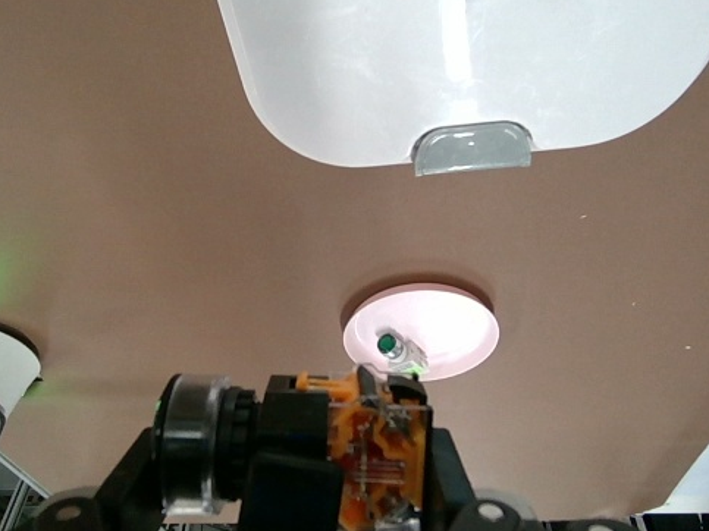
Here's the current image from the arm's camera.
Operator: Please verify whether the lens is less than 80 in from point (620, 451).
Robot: yep
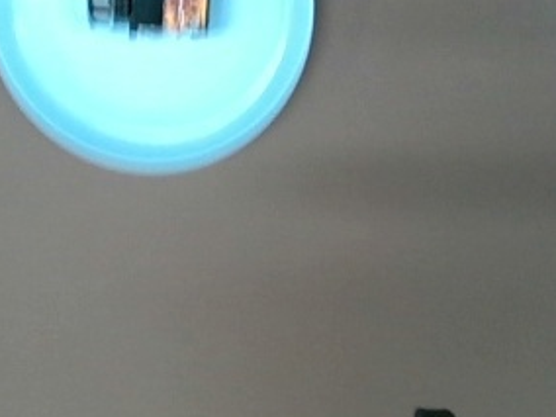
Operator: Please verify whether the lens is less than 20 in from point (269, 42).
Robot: yep
